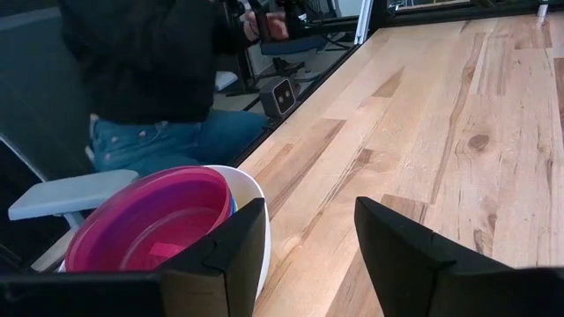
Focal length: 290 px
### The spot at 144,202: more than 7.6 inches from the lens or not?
yes

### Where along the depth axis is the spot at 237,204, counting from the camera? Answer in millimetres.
It's roughly 259 millimetres from the lens.

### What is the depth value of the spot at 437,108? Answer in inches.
Roughly 14.4 inches from the viewpoint.

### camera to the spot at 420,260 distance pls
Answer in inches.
Somewhere near 2.5 inches.

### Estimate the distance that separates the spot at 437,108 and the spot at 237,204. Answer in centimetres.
Roughly 28.1 centimetres.

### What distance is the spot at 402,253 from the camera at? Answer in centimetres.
Roughly 7.2 centimetres.

